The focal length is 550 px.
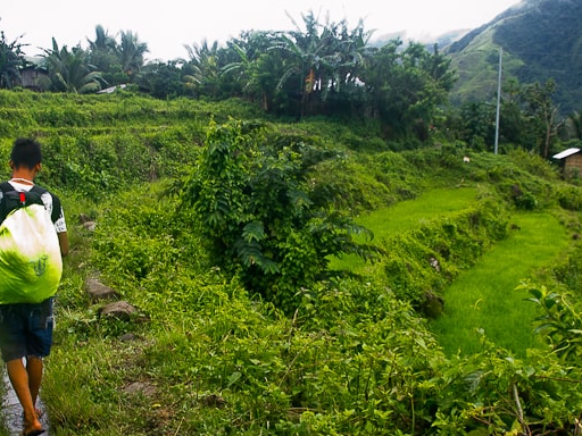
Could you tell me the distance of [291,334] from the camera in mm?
4541

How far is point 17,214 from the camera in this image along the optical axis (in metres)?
3.06

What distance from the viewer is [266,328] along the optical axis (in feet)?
15.7

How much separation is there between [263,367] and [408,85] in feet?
90.3

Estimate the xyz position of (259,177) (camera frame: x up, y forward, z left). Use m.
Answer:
(0.52, 7.26, 0.42)

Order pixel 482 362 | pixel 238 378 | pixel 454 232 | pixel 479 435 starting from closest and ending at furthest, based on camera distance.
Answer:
1. pixel 479 435
2. pixel 482 362
3. pixel 238 378
4. pixel 454 232

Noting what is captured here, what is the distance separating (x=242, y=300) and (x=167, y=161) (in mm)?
12342

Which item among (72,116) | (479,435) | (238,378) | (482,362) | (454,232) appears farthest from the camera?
(72,116)

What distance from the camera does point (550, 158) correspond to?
41.2 m

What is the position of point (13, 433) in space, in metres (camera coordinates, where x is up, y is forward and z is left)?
(-1.32, 3.22, 1.71)

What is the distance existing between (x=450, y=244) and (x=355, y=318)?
33.6 feet

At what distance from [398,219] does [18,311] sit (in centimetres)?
1470

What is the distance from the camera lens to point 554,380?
233 cm

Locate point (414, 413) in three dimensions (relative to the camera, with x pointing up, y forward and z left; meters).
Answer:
(-0.97, 2.70, -0.60)

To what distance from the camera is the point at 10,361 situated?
124 inches

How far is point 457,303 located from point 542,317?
9070mm

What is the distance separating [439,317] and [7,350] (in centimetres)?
922

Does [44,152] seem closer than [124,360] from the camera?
No

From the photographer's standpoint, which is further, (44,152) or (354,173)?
(354,173)

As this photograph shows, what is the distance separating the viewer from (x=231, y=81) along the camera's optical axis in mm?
28761

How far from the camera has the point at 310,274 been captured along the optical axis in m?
6.75

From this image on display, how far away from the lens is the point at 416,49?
3210 cm

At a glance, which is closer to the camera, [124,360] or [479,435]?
[479,435]
